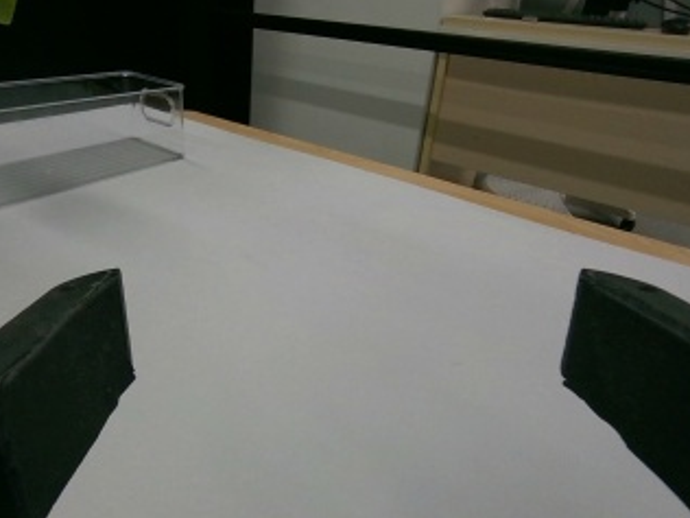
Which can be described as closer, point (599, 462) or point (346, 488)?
point (346, 488)

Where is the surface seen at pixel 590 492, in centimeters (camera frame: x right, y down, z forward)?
(9.5, 9.1, 19.3)

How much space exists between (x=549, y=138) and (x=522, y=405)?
1.335 meters

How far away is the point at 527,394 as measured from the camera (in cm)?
23.7

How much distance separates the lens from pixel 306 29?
1.293 m

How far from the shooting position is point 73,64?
44.53 inches

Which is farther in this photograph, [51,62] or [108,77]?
[51,62]

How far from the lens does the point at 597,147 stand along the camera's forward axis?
1.347 metres

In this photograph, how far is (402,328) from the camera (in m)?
0.272

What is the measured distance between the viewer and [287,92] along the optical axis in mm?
1769

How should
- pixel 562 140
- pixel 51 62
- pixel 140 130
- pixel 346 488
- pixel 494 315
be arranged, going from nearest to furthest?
pixel 346 488, pixel 494 315, pixel 140 130, pixel 51 62, pixel 562 140

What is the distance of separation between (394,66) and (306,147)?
3.363ft

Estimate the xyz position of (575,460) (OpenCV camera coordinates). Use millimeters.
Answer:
(95, 84, 206)

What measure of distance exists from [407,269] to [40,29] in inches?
45.09

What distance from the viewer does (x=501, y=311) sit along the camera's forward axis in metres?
0.298

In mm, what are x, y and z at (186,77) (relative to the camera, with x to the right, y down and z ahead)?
(-499, -571, 1451)

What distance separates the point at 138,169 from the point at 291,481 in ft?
1.198

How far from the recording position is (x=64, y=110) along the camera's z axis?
14.29 inches

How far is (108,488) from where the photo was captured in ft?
0.545

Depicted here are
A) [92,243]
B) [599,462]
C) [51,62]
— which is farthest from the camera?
[51,62]

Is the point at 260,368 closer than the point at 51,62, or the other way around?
the point at 260,368

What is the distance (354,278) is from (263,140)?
356 mm

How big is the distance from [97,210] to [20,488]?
0.349 m
